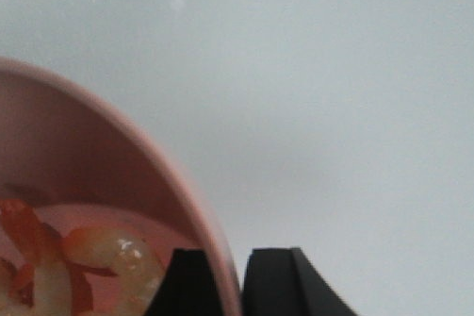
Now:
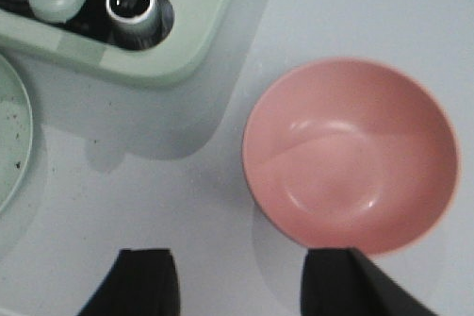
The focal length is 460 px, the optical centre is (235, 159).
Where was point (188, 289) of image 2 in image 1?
out of view
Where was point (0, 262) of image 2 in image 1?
out of view
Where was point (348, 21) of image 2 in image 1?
[105, 32]
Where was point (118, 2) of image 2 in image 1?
out of view
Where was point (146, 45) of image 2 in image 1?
out of view
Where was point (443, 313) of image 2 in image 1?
out of view
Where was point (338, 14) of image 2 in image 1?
[85, 21]
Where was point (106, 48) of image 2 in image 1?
out of view
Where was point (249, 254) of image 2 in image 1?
out of view
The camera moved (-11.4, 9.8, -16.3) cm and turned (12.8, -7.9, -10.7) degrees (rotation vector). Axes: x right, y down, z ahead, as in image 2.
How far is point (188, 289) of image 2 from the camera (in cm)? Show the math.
Same point in image 1: out of view, so can't triangulate
Depth ≈ 32.0 cm
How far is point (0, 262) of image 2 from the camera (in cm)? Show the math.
Same point in image 1: out of view, so can't triangulate
Depth ≈ 32.5 cm
